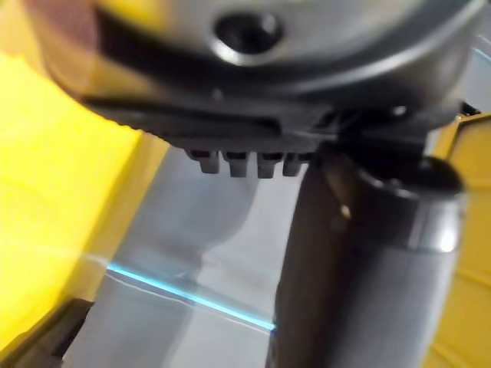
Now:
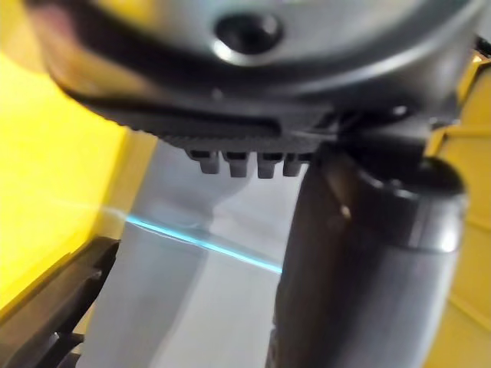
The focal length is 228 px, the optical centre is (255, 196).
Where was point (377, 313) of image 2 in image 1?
moved
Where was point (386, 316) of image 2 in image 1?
moved
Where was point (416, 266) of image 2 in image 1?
moved
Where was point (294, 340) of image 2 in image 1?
on the gripper
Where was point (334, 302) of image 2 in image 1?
on the gripper
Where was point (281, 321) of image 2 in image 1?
on the gripper
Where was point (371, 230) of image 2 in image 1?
on the gripper
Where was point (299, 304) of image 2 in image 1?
on the gripper
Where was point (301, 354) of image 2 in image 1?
on the gripper
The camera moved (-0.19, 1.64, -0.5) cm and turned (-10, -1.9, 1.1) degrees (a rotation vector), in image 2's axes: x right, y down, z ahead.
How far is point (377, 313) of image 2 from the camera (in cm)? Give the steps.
In image 1: it moved, so can't triangulate
Depth by eye ≈ 5.1 cm
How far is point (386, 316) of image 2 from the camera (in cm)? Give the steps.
In image 1: it moved, so can't triangulate
Depth by eye ≈ 5.1 cm
